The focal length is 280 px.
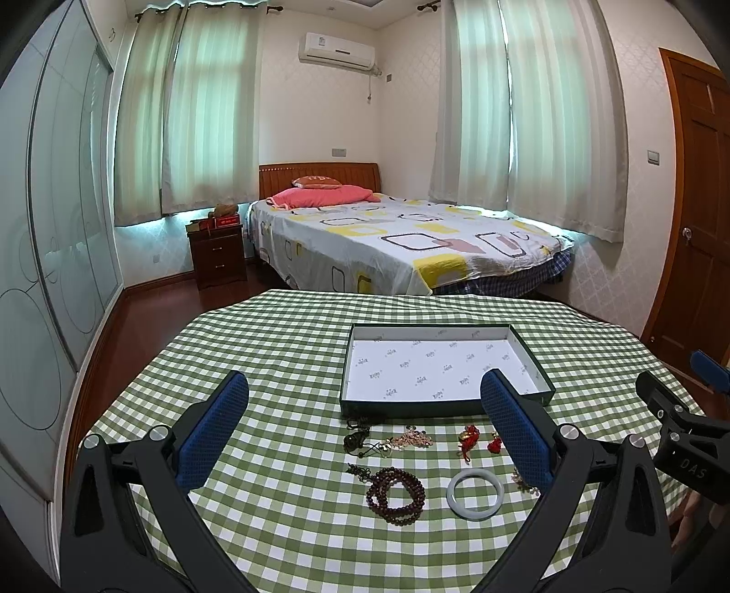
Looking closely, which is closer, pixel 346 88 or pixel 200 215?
pixel 200 215

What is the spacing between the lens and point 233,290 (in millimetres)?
2056

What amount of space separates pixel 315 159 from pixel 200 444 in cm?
299.1

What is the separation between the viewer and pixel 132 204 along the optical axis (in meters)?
1.649

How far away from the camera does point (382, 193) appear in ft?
10.162

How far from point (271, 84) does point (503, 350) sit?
114.38 inches

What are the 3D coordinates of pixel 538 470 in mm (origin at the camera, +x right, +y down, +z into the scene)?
(52, 53, 60)

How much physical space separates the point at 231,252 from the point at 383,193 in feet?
5.949

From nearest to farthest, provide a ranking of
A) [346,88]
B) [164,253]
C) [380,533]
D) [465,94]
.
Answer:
[380,533]
[465,94]
[164,253]
[346,88]

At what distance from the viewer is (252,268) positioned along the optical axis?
2.495m

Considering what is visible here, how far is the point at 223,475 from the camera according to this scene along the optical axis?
0.851 feet

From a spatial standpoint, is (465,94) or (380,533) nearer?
(380,533)

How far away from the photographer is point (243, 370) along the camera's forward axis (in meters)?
0.459

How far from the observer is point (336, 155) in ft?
9.038

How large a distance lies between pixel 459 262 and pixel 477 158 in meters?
1.505

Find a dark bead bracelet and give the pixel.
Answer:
(396, 495)

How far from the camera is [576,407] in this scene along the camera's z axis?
34.6 centimetres

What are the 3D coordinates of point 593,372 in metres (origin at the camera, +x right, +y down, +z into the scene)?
(0.463, 0.159, 0.416)
